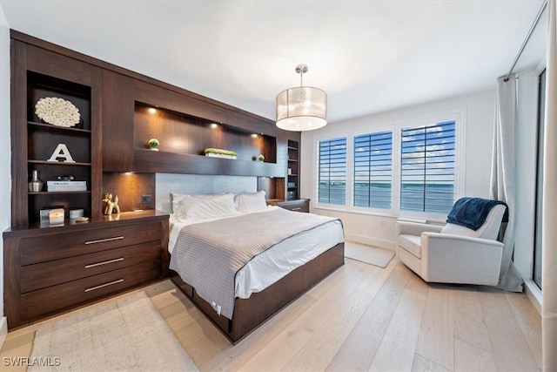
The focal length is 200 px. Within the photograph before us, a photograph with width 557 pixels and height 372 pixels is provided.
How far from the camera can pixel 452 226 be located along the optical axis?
2801 millimetres

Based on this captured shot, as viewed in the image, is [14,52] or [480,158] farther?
[480,158]

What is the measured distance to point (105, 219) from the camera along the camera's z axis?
2.18m

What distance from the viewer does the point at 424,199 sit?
11.6ft

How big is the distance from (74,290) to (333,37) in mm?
3401

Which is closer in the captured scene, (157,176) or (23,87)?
(23,87)

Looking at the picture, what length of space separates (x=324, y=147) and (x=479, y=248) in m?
3.22

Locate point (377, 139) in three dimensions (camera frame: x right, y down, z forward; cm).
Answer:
(195, -91, 405)

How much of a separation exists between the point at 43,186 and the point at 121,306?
4.87 ft

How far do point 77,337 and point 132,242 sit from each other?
0.88m

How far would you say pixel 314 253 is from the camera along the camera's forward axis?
7.88 feet

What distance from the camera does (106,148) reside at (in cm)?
238

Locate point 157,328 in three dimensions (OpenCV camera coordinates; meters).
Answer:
(-1.04, 1.21, 1.75)

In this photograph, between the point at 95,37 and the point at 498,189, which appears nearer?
the point at 95,37

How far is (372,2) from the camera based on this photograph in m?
1.50

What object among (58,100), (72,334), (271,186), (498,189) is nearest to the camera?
(72,334)

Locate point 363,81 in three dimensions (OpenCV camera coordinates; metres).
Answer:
(1.11, -1.37, 2.69)

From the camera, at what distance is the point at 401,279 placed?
8.65ft

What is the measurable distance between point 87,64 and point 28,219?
5.61 feet

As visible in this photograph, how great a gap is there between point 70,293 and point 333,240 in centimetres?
286

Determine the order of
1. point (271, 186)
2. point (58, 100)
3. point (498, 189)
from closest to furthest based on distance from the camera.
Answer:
point (58, 100)
point (498, 189)
point (271, 186)

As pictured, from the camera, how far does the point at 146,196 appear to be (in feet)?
9.60

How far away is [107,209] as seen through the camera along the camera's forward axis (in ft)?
8.09
